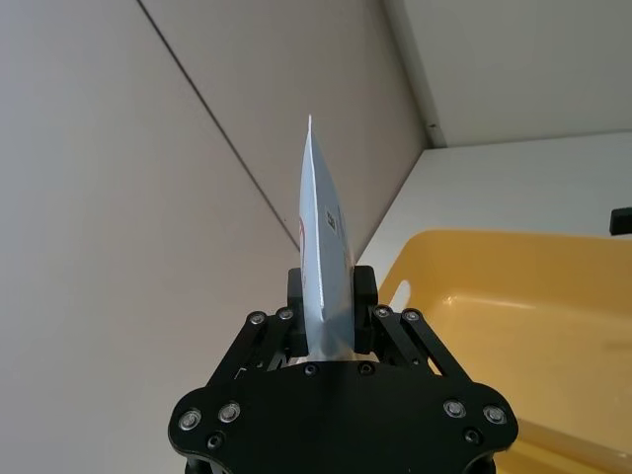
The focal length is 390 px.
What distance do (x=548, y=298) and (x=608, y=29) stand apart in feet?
1.34

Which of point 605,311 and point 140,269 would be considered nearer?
point 140,269

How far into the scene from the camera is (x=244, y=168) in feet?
1.43

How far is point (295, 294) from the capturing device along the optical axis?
159mm

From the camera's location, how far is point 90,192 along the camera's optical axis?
0.31 m

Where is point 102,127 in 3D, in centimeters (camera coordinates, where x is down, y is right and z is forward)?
(-9.0, -17.3, 31.3)

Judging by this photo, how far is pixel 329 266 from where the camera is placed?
149mm

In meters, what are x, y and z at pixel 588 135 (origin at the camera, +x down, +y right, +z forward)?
(-0.175, 0.467, 0.658)

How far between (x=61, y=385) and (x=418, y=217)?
0.54 m

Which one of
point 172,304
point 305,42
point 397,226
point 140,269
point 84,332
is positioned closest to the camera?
point 84,332

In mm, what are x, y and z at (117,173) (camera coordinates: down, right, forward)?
(-54, -166, 324)

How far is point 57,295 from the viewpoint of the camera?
29.5 centimetres

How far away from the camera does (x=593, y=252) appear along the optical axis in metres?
0.38

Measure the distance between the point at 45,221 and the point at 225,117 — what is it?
202 millimetres

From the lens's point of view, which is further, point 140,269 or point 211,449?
point 140,269

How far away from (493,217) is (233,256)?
39.9 cm

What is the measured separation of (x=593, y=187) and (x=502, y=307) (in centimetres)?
24.6

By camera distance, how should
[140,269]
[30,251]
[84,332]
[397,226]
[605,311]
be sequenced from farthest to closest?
[397,226] → [605,311] → [140,269] → [84,332] → [30,251]

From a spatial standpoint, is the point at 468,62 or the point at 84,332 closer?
the point at 84,332

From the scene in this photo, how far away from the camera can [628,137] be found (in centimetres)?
60.8

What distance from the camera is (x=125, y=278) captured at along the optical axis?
0.34 m

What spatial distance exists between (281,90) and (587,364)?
457 mm

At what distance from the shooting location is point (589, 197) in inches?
21.45
